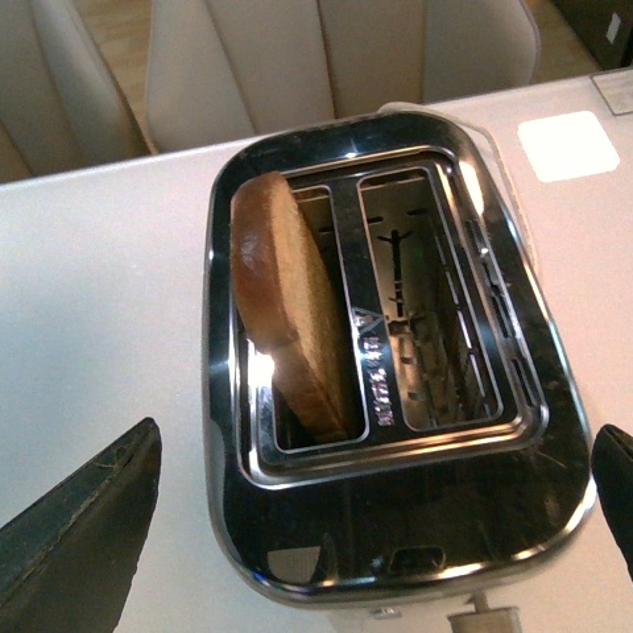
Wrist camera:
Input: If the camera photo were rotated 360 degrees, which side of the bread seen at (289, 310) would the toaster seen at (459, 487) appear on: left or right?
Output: right
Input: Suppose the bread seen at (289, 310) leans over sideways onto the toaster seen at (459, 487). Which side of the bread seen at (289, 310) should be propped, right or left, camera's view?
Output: right
